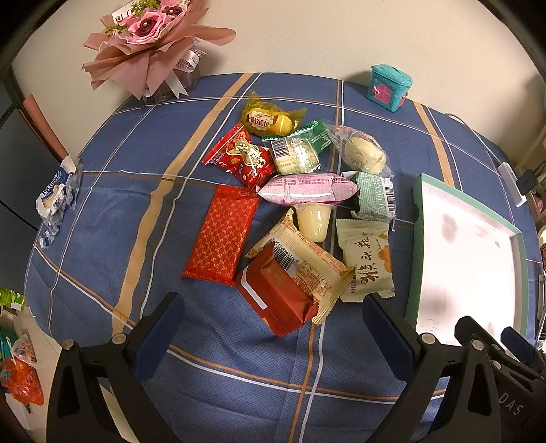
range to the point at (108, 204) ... 26.3 cm.
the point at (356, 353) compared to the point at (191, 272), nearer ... The point at (356, 353).
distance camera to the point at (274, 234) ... 19.3 cm.
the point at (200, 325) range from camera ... 18.8 cm.
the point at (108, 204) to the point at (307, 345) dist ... 34.8 cm.
